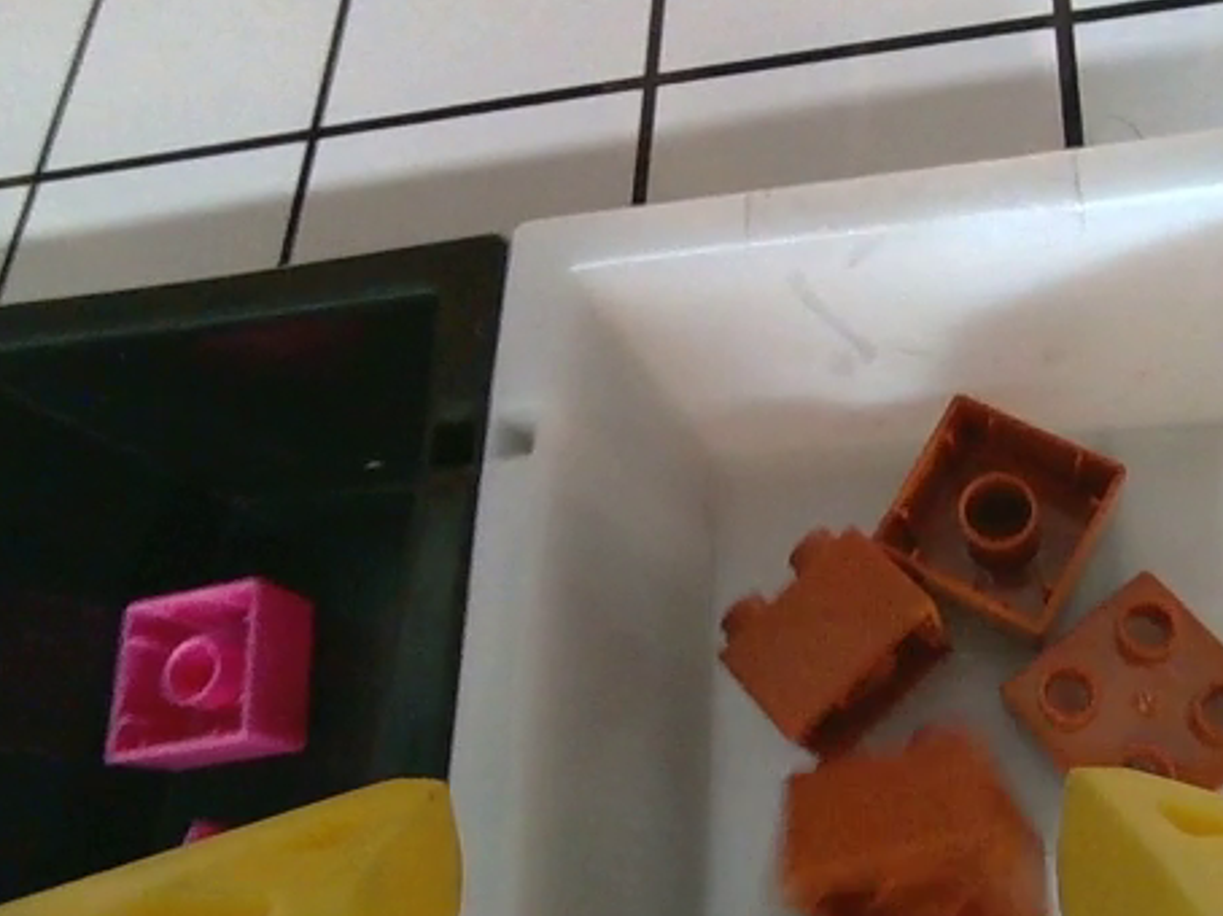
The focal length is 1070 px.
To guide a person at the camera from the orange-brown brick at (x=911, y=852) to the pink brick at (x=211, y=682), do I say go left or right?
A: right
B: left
B
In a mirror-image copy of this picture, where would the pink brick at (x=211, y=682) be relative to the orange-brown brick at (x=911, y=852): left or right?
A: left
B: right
B
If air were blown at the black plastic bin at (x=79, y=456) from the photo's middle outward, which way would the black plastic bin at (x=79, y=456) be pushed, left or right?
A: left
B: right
A
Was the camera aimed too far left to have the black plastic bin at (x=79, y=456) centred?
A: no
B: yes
A
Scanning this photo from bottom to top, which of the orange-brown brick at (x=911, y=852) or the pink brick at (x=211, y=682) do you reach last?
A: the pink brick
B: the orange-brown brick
A
